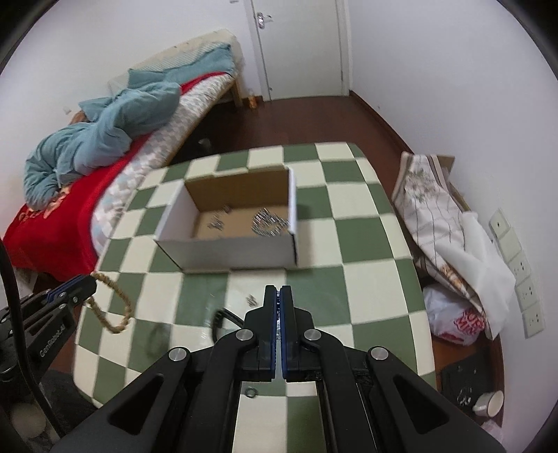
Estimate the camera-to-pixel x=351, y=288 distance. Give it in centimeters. 25.3 cm.
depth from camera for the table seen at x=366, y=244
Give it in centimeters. 28.8 cm.
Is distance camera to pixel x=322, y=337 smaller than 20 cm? Yes.
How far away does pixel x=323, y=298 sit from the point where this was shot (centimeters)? 25.1 cm.
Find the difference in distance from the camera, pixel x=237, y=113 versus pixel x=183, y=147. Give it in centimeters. 30.9 cm.
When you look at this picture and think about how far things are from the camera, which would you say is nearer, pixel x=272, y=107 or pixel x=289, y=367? Pixel x=289, y=367.
